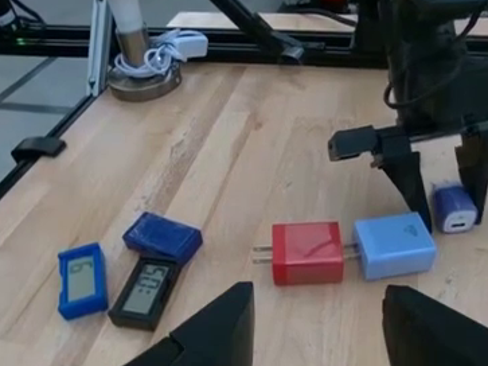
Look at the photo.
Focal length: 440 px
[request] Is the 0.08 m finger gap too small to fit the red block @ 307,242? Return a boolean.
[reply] False
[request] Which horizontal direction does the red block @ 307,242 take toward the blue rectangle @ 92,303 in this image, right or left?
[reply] Left
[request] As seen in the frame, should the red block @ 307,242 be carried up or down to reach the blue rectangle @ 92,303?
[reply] Down
